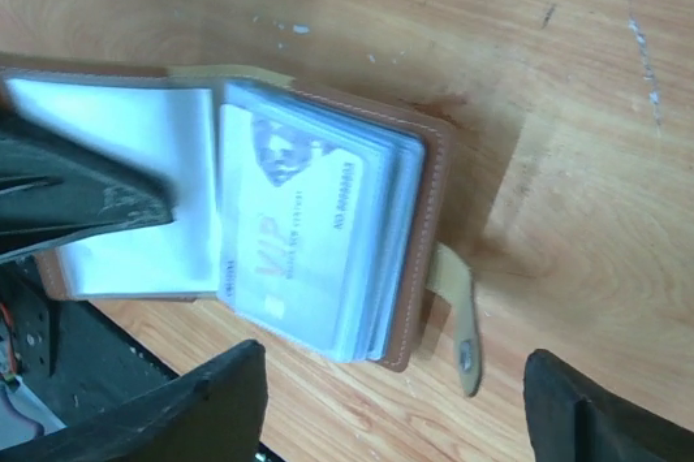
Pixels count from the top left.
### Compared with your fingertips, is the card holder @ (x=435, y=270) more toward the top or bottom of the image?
Top.

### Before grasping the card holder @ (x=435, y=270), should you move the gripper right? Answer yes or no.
Yes.

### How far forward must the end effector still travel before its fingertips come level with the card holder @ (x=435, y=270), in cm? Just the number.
5.9

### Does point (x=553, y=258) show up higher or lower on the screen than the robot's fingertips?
Higher.

